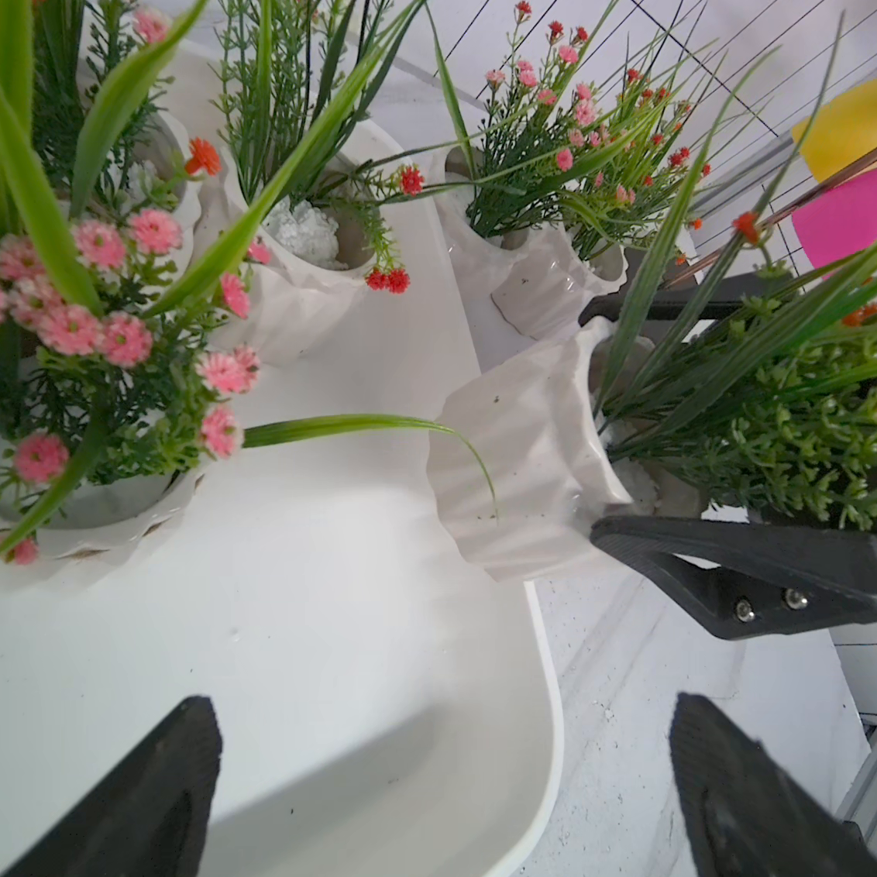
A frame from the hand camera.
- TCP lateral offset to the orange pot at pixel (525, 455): 3 cm right.
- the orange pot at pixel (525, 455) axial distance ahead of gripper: 10 cm.
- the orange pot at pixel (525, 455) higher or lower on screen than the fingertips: Higher.
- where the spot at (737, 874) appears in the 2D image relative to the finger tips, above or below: Below.
